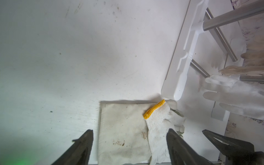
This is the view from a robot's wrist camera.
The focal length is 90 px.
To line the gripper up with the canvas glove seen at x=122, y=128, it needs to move 16 mm left.
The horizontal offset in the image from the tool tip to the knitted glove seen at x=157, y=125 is 72 mm right.
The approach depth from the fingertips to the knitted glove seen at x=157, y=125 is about 109 mm.
